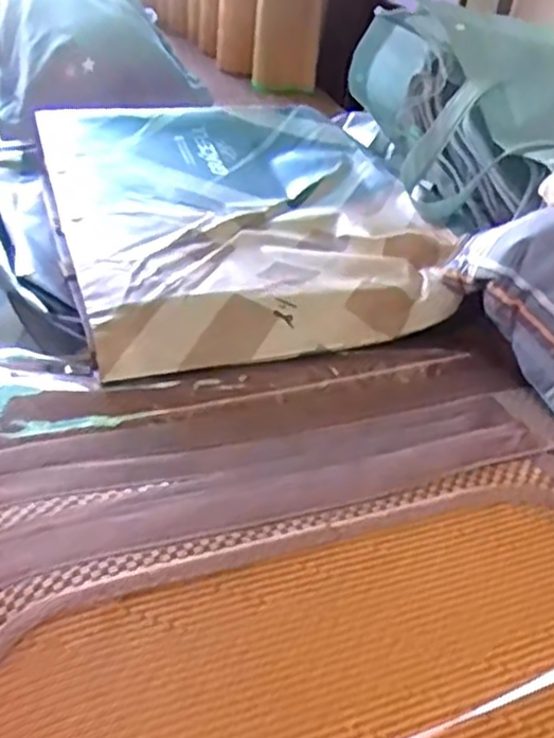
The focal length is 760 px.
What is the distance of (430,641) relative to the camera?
0.42m

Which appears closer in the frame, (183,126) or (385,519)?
(385,519)

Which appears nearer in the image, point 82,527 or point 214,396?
point 82,527

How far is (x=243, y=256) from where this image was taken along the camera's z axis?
0.75 m

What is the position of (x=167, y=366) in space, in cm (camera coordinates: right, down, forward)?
(-8.8, -0.2, 61.7)

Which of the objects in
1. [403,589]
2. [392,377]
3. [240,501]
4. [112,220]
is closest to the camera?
[403,589]

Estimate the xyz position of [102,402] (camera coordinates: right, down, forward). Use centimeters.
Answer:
(-13.3, 2.6, 58.6)

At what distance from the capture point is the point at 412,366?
688 millimetres

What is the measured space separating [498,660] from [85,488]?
0.27 m

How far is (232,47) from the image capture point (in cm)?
251.5

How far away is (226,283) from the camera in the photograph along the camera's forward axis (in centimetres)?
68.7

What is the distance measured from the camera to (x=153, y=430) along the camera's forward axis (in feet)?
1.86

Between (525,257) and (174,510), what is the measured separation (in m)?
0.36

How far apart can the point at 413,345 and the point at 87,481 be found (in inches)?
12.88

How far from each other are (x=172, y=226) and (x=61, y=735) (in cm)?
51.7

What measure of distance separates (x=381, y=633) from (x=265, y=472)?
0.15m

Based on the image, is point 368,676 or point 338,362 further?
point 338,362

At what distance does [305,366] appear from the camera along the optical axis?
65.6 cm

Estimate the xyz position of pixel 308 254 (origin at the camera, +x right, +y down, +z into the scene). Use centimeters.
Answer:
(3.2, -11.6, 77.1)

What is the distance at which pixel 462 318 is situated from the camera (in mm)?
713

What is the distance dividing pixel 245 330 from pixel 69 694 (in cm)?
34.0

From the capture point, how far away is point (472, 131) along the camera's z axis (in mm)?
846

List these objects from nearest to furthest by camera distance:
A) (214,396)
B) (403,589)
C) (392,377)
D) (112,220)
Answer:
(403,589), (214,396), (392,377), (112,220)
